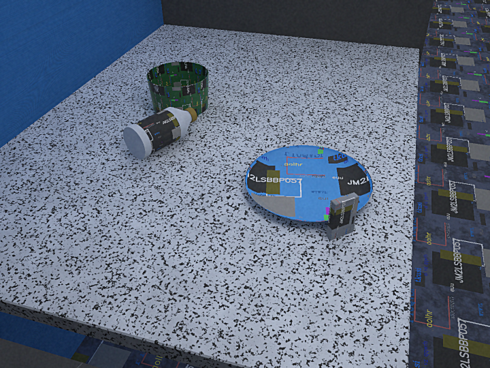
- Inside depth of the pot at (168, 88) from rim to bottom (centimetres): 7.3 cm
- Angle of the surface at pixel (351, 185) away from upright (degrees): 90 degrees
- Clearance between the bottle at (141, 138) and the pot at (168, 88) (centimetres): 2.9 cm
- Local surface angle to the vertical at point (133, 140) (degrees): 0 degrees
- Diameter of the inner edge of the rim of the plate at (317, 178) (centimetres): 21.5 cm
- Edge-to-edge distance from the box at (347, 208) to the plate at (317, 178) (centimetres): 0.7 cm
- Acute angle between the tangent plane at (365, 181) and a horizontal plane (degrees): 35 degrees
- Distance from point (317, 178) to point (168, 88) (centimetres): 36.6 cm
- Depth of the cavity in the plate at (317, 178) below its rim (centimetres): 1.4 cm
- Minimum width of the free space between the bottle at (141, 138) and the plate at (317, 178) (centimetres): 16.1 cm
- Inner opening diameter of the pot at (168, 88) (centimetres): 13.1 cm
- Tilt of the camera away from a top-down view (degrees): 53 degrees
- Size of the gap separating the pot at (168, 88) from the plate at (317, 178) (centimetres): 22.6 cm
